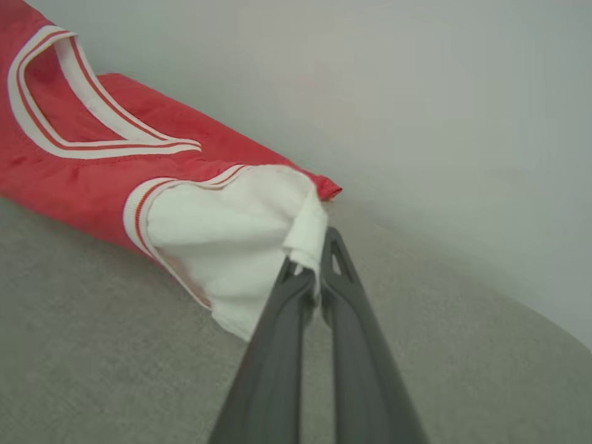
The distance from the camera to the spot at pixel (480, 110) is 36 centimetres.
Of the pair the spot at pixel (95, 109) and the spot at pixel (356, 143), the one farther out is the spot at pixel (356, 143).
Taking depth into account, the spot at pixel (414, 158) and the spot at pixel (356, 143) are 9 centimetres apart.
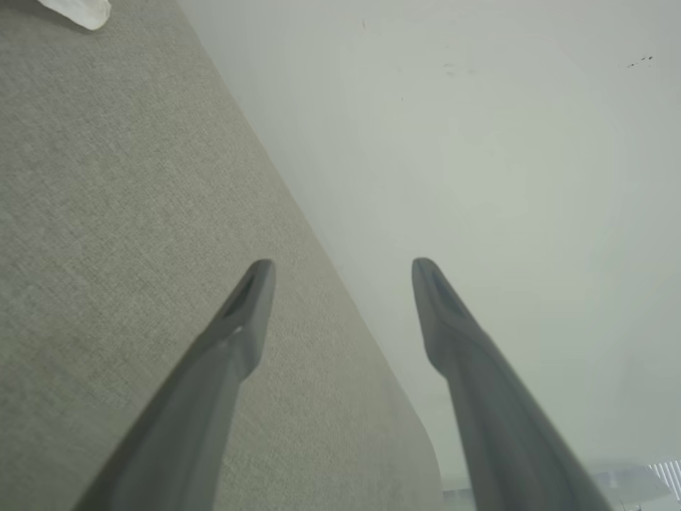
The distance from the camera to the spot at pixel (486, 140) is 55 centimetres.
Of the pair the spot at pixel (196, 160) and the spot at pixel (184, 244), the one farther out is the spot at pixel (196, 160).
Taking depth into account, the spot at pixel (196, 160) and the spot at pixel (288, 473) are 25 centimetres apart.
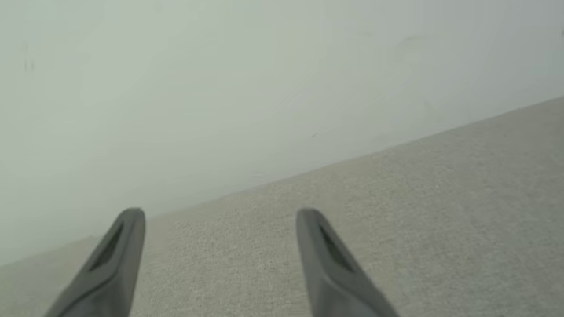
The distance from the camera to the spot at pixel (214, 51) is 57 centimetres.
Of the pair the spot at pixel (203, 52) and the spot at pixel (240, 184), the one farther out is the spot at pixel (240, 184).
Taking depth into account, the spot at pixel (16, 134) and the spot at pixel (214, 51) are 39 centimetres apart.
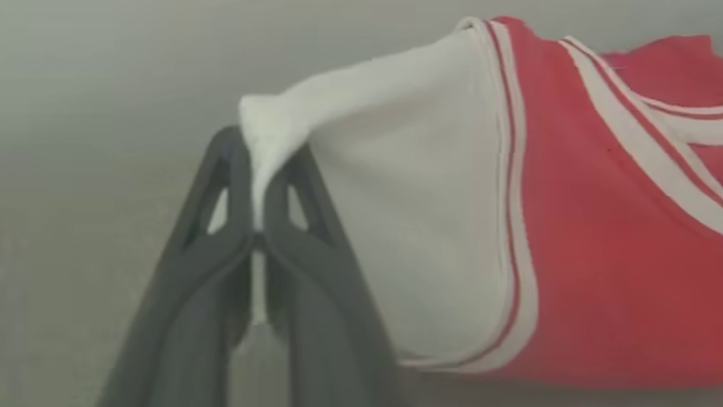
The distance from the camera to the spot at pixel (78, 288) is 28 centimetres.
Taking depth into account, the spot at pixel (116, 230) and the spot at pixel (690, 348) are 25 centimetres apart.
